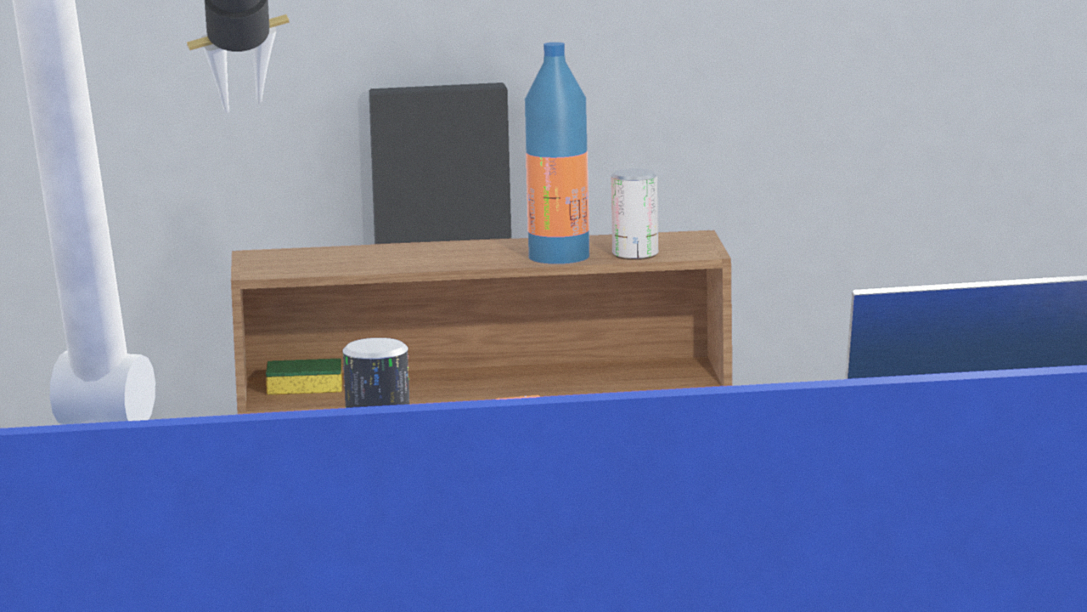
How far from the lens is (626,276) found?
493.8 cm

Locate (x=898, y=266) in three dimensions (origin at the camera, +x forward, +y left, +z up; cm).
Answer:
(683.5, -73.1, 8.1)

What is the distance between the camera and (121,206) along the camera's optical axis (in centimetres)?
666.9

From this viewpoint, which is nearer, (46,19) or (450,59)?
(46,19)

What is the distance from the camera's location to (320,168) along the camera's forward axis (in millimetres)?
6683

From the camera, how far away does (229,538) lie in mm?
2655

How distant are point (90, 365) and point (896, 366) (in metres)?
0.793

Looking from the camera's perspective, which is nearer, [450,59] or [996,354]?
[996,354]

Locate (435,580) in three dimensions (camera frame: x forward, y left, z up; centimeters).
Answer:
(268.5, 8.8, -22.1)

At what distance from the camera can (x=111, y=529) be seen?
2.641m

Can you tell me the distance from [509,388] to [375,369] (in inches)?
57.84

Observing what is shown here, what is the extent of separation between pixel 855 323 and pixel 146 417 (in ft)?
2.357

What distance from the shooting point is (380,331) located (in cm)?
492.8

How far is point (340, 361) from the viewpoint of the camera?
488.0 centimetres

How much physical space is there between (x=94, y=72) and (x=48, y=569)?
4.042 meters

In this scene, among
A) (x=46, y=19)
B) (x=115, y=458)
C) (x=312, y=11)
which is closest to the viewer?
(x=115, y=458)

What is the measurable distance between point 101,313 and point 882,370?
2.517ft

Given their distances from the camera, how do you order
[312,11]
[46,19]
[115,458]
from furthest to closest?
1. [312,11]
2. [46,19]
3. [115,458]

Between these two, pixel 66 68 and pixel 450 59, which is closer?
pixel 66 68

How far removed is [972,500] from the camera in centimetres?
272.6

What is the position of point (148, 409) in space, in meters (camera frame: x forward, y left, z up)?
(3.337, 0.397, -0.104)

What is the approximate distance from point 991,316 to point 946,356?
59mm

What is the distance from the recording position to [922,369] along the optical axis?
323.8 centimetres
